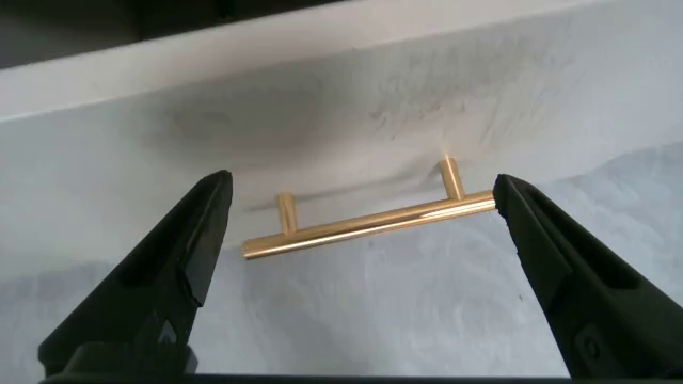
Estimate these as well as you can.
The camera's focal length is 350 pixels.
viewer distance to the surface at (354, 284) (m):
0.610
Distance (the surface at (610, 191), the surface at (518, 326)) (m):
0.299
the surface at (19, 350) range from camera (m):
0.619
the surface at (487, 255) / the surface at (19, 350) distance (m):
0.851
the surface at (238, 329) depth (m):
0.608
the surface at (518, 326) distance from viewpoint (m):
0.568
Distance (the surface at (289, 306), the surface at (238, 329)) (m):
0.098
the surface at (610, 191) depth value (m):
0.615
